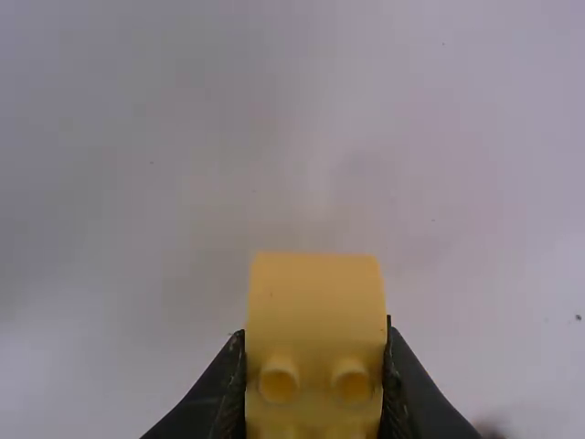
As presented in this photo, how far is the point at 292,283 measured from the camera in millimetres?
86

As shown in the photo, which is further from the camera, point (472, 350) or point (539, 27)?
point (472, 350)

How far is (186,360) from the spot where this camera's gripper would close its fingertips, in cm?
6.4

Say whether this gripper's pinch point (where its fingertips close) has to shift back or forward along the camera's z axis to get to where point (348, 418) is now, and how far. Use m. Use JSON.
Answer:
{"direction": "back", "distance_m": 0.039}

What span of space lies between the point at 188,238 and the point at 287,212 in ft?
0.12

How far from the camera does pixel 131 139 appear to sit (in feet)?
0.38

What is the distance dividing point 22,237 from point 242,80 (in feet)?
0.30

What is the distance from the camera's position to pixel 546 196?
5.59 inches

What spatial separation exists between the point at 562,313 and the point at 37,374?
21.5 cm

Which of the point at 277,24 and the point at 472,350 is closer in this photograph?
the point at 277,24

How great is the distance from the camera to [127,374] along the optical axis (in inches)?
5.32

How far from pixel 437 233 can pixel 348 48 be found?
76 millimetres

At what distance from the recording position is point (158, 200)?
0.12m

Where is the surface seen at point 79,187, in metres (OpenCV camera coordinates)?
(-0.074, -0.012, 0.118)

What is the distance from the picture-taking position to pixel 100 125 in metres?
0.11

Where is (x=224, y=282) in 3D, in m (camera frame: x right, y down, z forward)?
(-0.028, 0.022, 0.132)

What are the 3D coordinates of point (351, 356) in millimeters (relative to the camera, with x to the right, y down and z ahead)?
(11, 29, 77)

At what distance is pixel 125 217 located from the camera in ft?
0.40

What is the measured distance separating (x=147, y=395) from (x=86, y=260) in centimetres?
5.8

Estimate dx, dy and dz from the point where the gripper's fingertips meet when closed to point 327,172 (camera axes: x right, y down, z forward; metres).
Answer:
(0.009, -0.053, 0.033)

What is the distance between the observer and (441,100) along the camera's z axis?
5.02 inches

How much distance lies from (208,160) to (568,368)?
0.18 metres

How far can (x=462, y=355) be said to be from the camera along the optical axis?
0.15 metres

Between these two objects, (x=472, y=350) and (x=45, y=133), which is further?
(x=472, y=350)

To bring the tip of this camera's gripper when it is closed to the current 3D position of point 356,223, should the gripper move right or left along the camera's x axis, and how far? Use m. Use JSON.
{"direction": "right", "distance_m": 0.021}
